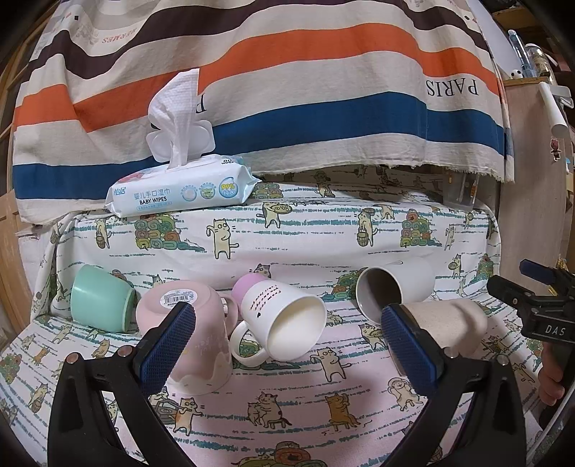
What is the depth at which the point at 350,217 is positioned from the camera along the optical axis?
300mm

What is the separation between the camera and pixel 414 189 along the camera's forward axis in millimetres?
441

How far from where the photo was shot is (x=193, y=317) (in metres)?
0.107

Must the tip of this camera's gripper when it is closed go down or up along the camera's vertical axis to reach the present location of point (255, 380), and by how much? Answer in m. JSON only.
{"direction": "down", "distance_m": 0.107}

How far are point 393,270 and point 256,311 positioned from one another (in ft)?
0.575

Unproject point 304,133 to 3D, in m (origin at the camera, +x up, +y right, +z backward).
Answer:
(0.167, 0.028, -0.318)

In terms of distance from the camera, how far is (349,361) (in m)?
0.213

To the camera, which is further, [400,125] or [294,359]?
[400,125]

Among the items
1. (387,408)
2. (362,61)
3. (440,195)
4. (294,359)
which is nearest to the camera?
(387,408)

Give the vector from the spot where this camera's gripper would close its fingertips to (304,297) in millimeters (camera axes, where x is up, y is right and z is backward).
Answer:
(-22, 19, -83)

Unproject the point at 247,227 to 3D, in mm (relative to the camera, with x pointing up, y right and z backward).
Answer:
(16, -49, -278)

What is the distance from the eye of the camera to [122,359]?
0.180 feet

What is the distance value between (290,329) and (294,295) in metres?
0.076

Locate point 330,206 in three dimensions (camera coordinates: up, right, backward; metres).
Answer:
(0.047, 0.062, -0.300)

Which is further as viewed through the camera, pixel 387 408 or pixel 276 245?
pixel 276 245

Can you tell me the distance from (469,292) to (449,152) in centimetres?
30.7

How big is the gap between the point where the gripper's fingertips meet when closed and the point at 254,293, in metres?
0.116

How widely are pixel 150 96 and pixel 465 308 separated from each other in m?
0.521

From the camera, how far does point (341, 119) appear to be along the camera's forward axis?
0.302m

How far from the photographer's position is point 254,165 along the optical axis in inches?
14.20

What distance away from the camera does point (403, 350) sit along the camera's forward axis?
3.13 inches

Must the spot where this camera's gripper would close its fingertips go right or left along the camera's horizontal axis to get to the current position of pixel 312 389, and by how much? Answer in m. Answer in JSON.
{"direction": "right", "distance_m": 0.026}

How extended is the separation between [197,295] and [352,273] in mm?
227

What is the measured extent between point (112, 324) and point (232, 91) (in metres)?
0.389

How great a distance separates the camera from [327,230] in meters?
0.294

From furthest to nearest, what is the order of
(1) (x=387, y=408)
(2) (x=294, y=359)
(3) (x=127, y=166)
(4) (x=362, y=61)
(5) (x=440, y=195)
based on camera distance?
(5) (x=440, y=195)
(3) (x=127, y=166)
(4) (x=362, y=61)
(2) (x=294, y=359)
(1) (x=387, y=408)
